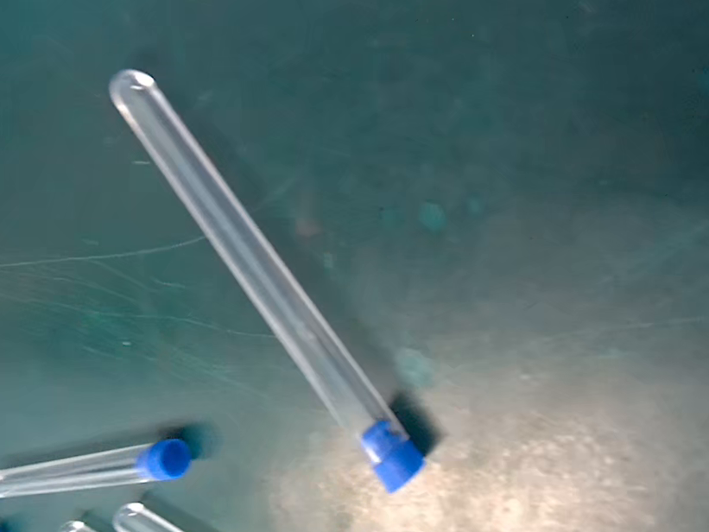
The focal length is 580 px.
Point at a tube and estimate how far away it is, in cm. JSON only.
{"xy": [328, 365], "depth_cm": 19.8}
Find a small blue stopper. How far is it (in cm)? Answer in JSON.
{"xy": [167, 459], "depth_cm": 24.1}
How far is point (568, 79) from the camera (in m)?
0.15
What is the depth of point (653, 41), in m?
0.14
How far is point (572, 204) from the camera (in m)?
0.15
